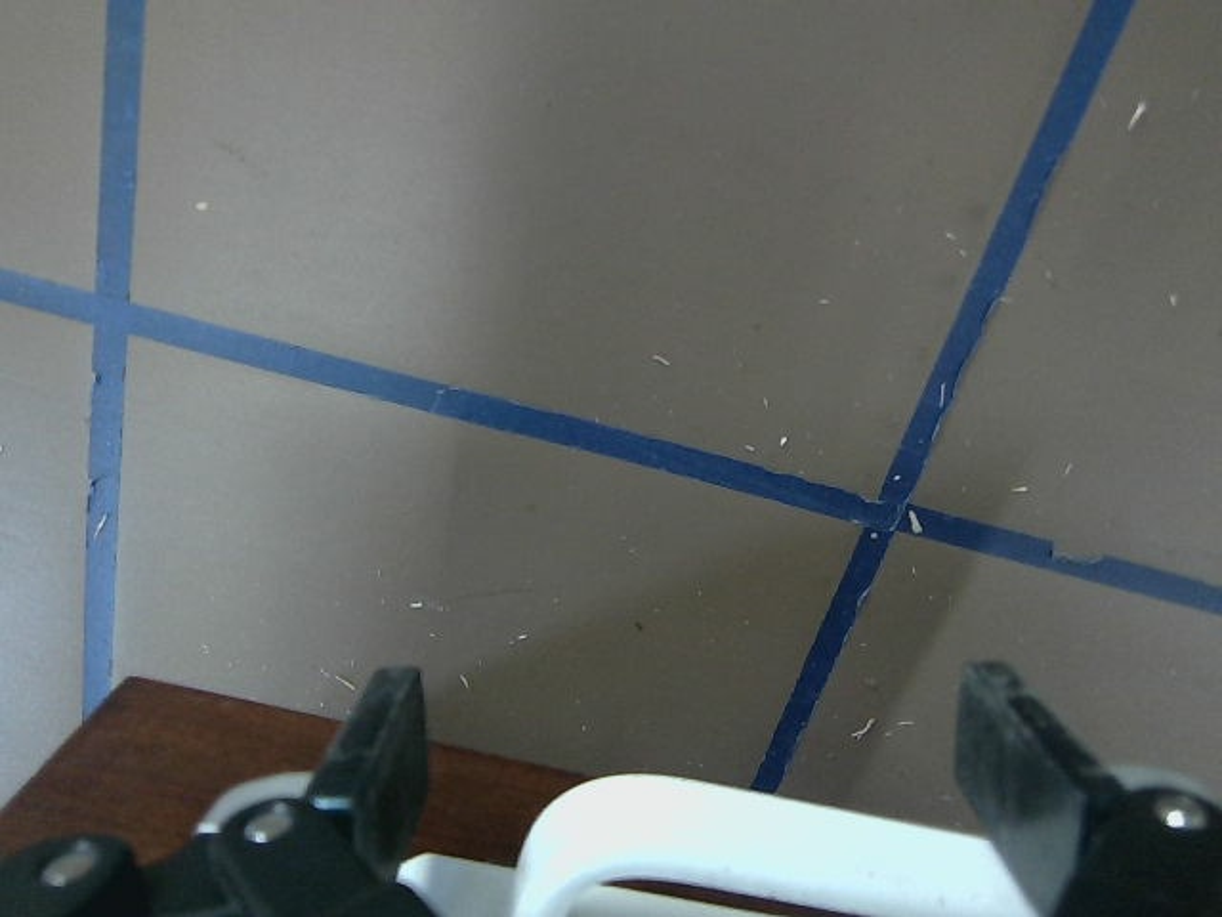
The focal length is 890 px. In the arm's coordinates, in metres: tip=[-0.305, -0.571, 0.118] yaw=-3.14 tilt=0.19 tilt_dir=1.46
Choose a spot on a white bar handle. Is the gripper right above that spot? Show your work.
White bar handle: pixel (671, 826)
Where the gripper would land: (680, 433)
Gap right in the picture ≈ -0.004 m
Gap up in the picture ≈ -0.040 m
Picture right, in the arm's axes = (cos(yaw), sin(yaw)) = (cos(-3.14), sin(-3.14)) = (-1.000, -0.002)
Picture up, in the arm's axes = (-sin(yaw), cos(yaw)) = (0.002, -1.000)
Move = gap right × picture right + gap up × picture up = -0.004 × (-1.000, -0.002) + (-0.040) × (0.002, -1.000) = (0.004, 0.040) m
Goal = tip + move = (-0.305, -0.571) + (0.004, 0.040) = (-0.301, -0.531) m
Distance to move = √(0.004² + 0.040²) = 0.040 m
Lined up (within 0.02 m)? 0.040 ≥ 0.02, so no
